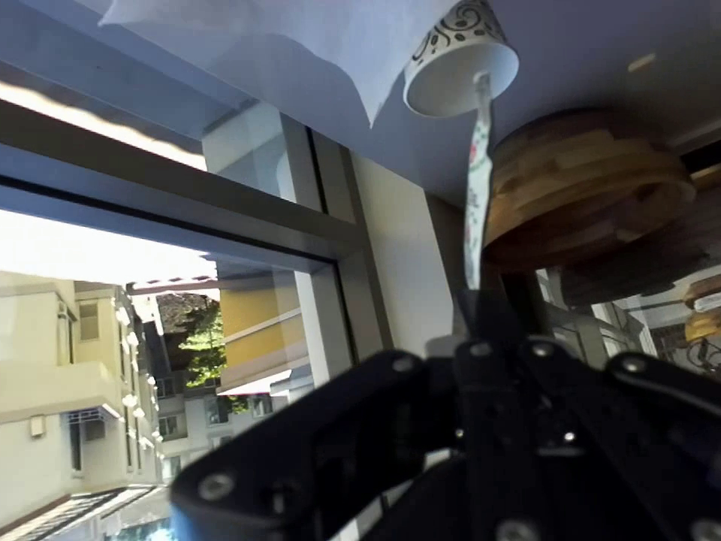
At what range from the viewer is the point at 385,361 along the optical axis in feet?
0.396

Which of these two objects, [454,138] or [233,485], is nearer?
[233,485]

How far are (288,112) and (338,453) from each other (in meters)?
0.544

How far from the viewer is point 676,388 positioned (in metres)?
0.109

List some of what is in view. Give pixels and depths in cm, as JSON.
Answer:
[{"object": "wooden bowl", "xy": [560, 180], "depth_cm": 62.2}, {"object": "sachet", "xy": [478, 188], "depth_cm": 15.4}]

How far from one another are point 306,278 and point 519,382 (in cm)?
77.2

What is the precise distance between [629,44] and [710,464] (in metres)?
0.612

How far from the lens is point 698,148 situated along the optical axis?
0.924 m

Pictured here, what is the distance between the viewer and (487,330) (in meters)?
0.140

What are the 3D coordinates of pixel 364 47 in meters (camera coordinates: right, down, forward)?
(0.004, -0.182, 0.451)

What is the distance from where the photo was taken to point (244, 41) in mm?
490

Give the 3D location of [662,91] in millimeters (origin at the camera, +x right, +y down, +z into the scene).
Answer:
(390, -232, 703)

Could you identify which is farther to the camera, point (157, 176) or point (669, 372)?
point (157, 176)

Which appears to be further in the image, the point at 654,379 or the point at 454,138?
the point at 454,138

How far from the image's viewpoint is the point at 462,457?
89 mm

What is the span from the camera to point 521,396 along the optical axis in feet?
0.382

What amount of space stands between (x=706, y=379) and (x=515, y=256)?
766 millimetres

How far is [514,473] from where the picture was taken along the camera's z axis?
80mm
